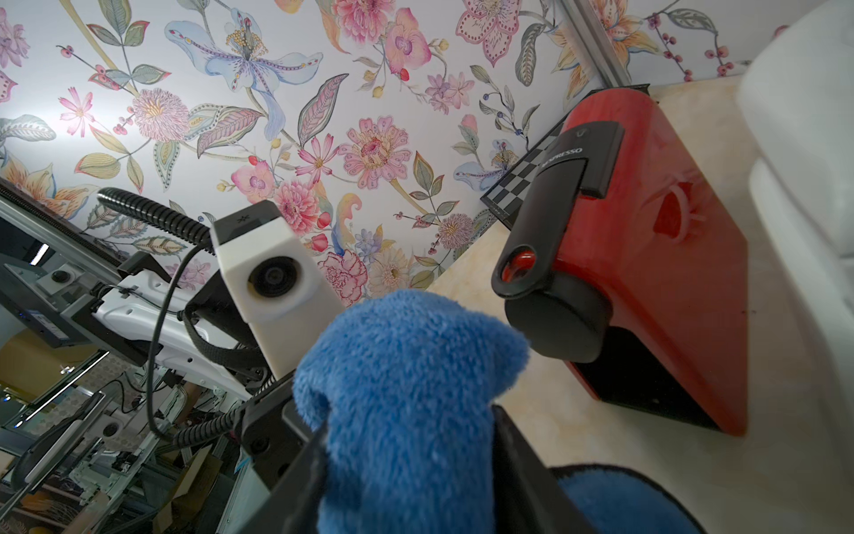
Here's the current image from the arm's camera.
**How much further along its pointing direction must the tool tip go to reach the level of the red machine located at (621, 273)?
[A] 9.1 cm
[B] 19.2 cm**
A

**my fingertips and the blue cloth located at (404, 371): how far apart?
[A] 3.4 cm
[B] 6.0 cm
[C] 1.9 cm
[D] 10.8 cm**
A

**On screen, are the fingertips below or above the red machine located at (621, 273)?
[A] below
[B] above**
A

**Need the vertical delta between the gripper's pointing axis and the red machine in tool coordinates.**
Up 0.1 cm

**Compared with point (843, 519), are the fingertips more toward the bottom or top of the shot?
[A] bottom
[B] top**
B

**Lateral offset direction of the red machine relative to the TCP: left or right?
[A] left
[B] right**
B

